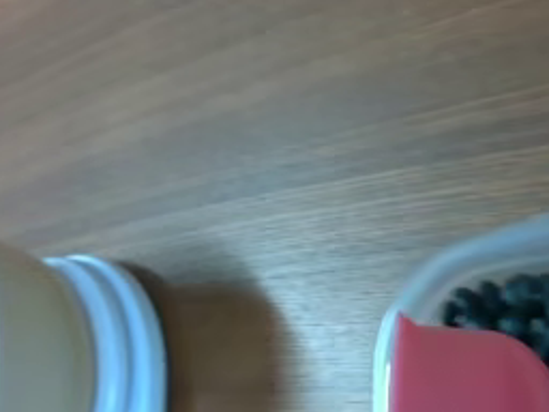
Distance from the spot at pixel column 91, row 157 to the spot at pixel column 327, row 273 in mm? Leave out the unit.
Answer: 215
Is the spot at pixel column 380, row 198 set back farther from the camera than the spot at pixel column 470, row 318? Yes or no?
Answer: yes
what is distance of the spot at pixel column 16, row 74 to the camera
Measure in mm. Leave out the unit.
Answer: 569
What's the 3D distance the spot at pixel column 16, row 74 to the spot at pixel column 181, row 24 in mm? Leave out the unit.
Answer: 183
